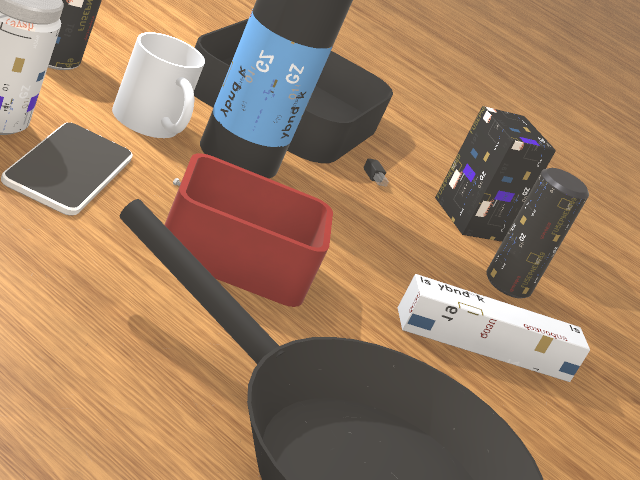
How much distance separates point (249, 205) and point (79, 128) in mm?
189

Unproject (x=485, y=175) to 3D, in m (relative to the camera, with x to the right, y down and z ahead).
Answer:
(0.180, -0.070, 1.321)

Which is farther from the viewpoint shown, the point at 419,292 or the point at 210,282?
the point at 419,292

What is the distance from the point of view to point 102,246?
103.4cm

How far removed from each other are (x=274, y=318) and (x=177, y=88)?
300 millimetres

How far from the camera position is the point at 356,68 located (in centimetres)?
151.1

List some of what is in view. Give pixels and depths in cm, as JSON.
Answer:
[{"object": "plug", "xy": [376, 172], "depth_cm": 136.4}, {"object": "box", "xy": [492, 328], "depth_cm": 112.0}]

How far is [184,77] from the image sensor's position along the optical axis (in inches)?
47.93

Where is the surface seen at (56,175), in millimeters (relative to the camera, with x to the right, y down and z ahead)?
(-236, -58, 1086)

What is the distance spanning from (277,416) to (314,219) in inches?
10.34

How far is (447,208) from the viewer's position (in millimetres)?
1374

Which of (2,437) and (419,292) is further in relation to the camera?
(419,292)

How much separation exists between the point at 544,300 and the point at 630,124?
0.764m

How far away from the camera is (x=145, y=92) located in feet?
4.001

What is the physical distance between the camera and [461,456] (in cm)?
96.9

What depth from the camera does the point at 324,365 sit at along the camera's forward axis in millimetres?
965

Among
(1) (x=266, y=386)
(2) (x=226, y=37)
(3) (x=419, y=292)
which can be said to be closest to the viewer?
(1) (x=266, y=386)

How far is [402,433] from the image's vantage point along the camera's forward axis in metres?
0.970
